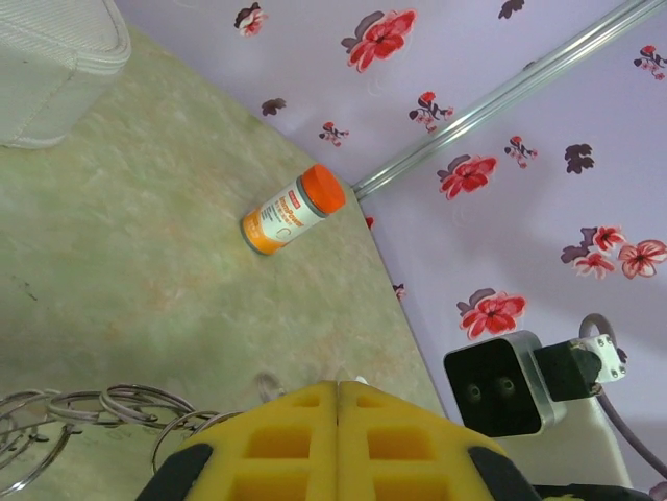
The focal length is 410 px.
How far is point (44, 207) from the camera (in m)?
0.27
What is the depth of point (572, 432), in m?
0.17
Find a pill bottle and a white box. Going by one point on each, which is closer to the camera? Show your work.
Pill bottle: at (316, 195), depth ≈ 41.0 cm
White box: at (66, 49), depth ≈ 23.0 cm
Depths: 23.0 < 41.0
Answer: white box
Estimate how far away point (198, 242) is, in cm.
37.9
